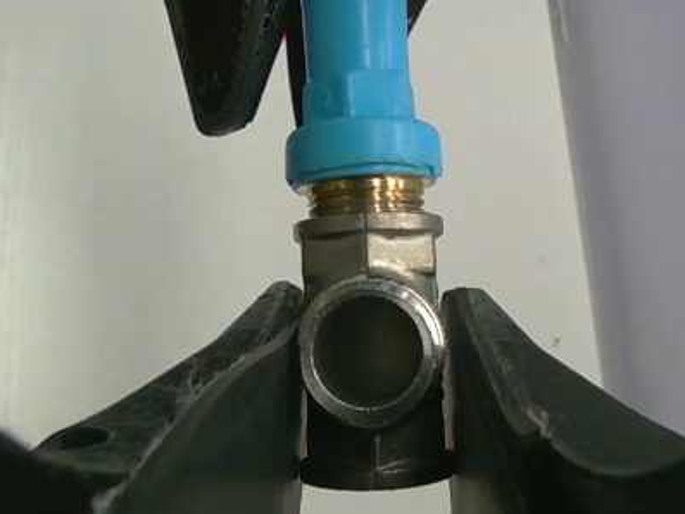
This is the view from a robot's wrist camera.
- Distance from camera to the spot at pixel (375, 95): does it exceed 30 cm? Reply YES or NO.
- NO
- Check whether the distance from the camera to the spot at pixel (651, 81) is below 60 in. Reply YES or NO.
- YES
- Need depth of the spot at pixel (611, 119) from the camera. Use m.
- The z-distance from the camera to the spot at pixel (611, 119) is 0.825 m.
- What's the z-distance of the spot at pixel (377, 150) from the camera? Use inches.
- The spot at pixel (377, 150) is at a depth of 4.7 in.
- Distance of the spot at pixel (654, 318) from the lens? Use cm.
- The spot at pixel (654, 318) lies at roughly 78.1 cm from the camera.
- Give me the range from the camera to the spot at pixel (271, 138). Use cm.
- The z-distance from the camera to the spot at pixel (271, 138) is 59.4 cm.
